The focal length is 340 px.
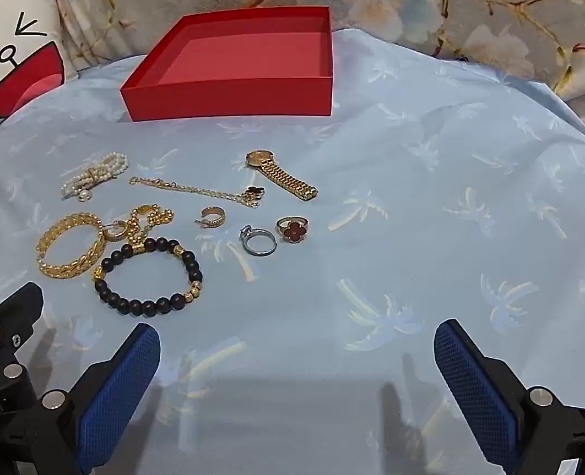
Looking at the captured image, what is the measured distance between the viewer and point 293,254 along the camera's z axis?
20.4 centimetres

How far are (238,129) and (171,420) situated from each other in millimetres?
281

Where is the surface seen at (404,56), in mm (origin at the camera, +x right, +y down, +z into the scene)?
(158, -256, 415)

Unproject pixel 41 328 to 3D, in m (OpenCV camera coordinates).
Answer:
(-0.147, 0.054, 0.154)

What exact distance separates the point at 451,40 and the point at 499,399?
1.779ft

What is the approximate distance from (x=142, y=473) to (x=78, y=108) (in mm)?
495

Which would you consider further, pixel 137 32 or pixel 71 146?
pixel 137 32

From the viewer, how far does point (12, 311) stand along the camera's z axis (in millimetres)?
105

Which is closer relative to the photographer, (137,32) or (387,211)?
(387,211)

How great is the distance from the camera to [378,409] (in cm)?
13.3

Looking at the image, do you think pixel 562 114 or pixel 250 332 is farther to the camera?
pixel 562 114

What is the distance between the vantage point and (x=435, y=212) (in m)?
0.231

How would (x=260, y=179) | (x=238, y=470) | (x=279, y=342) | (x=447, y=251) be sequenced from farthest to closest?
(x=260, y=179), (x=447, y=251), (x=279, y=342), (x=238, y=470)

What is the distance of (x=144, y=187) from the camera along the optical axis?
258 mm

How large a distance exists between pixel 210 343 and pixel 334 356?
60 mm

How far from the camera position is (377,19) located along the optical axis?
0.435m

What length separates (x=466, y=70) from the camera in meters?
0.402

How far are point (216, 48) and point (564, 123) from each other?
54.5 cm

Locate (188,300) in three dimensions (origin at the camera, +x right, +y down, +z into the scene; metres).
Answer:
(-0.056, 0.034, 0.175)

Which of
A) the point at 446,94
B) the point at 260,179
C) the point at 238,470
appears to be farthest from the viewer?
the point at 446,94

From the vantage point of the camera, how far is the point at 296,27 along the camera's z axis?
47.6cm

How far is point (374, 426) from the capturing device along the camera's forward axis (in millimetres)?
127

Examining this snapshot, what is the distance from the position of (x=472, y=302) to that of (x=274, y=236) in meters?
0.127
